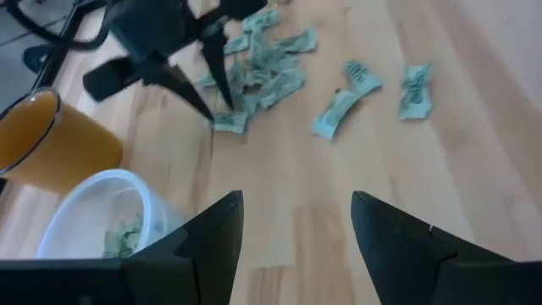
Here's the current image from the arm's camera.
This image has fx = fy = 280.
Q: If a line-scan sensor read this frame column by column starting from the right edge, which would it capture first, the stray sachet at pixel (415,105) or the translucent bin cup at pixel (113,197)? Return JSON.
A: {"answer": "the stray sachet"}
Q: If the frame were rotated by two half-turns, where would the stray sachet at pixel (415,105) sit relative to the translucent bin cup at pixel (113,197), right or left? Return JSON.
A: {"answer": "right"}
